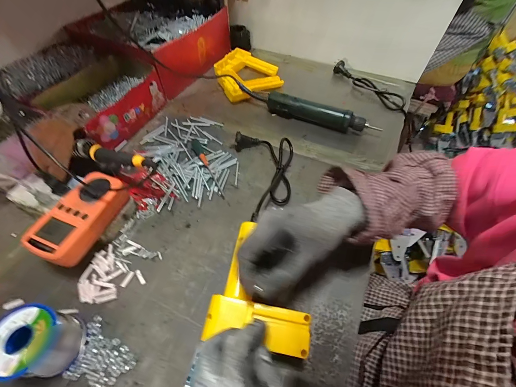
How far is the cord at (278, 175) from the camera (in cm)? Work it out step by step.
Edges: (236, 131), (256, 220)
Physical size parallel to the image plane ≈ 15.8 cm
Apparent size = √((256 − 236)² + (220 − 131)²) = 91 px
Focal length ≈ 250 px
Distance from the camera = focal length × physical size ÷ apparent size = 250 × 15.8 ÷ 91 = 43.4 cm
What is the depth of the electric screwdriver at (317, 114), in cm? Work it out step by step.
Edges: (266, 100), (382, 130)
Physical size parallel to the image plane ≈ 25.6 cm
Apparent size = √((382 − 266)² + (130 − 100)²) = 120 px
Distance from the camera = focal length × physical size ÷ apparent size = 250 × 25.6 ÷ 120 = 53.3 cm
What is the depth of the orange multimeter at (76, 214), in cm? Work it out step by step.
Edges: (111, 176), (42, 258)
Physical size parallel to the image plane ≈ 14.9 cm
Apparent size = √((111 − 42)² + (258 − 176)²) = 107 px
Distance from the camera = focal length × physical size ÷ apparent size = 250 × 14.9 ÷ 107 = 34.8 cm
